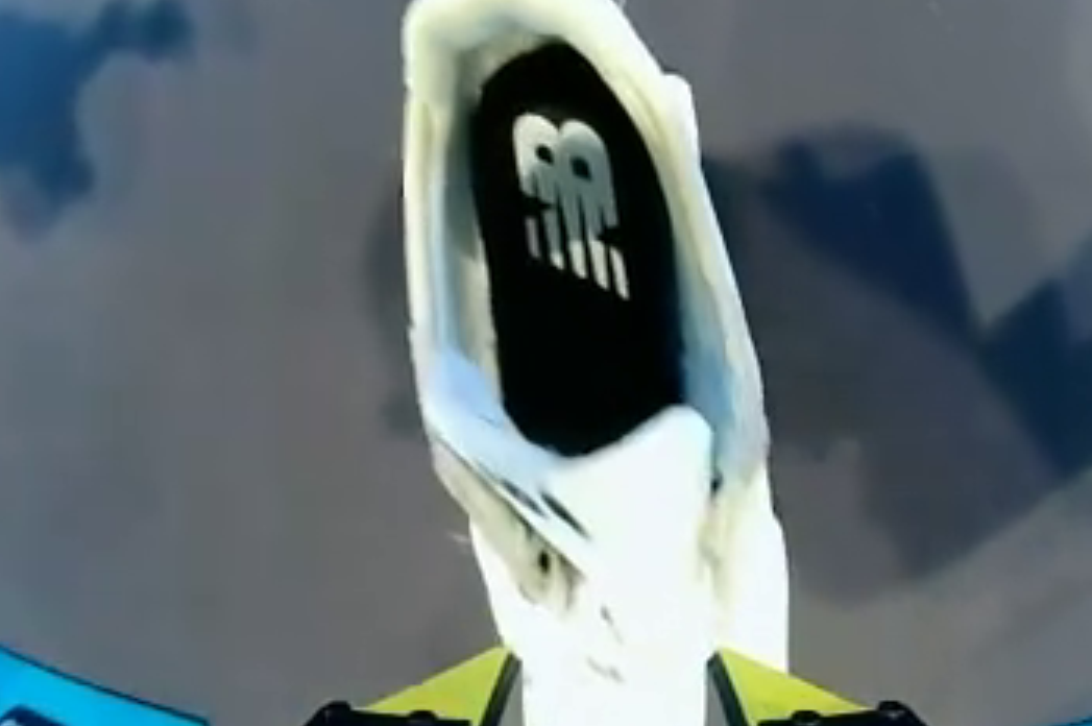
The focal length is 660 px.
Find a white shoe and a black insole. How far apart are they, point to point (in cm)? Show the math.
White shoe: at (583, 352), depth: about 20.5 cm
Black insole: at (564, 179), depth: about 19.1 cm
Gap across the image: about 5.1 cm
Depth gap = 20.5 - 19.1 = 1.4 cm
Total distance = sqrt(gap across the image^2 + depth gap^2) = sqrt(5.1^2 + 1.4^2) = 5.3 cm
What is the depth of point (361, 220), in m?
0.23
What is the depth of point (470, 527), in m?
0.26
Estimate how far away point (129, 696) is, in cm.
28.2
